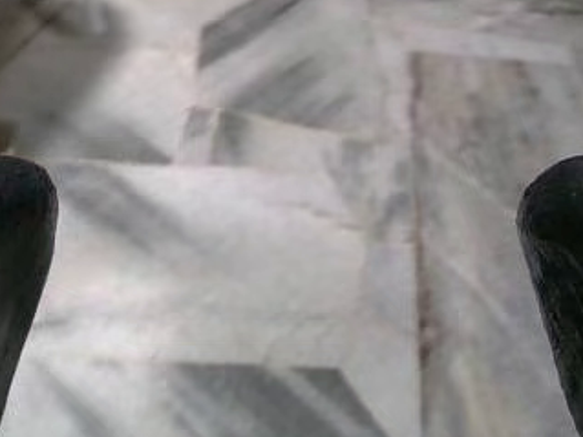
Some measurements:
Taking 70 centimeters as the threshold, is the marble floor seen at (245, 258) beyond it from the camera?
yes
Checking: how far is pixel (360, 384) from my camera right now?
91.8 centimeters
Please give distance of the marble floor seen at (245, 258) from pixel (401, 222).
23.9 centimeters
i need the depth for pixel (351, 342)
94.9 centimeters
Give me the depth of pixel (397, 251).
104.8 centimeters
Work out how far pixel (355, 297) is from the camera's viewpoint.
99.1 centimeters
